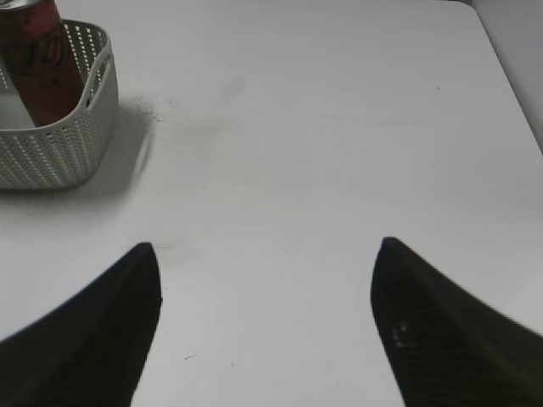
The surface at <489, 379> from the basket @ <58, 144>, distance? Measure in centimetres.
About 34.7 centimetres apart.
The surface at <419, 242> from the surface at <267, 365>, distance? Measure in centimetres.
About 16.7 centimetres apart.
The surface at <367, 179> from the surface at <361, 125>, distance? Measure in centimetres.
About 7.5 centimetres apart.
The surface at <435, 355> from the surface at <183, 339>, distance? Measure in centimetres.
About 24.9 centimetres apart.
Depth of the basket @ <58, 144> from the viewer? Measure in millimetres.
The depth is 337 millimetres.
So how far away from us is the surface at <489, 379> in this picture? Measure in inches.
Around 2.6 inches.
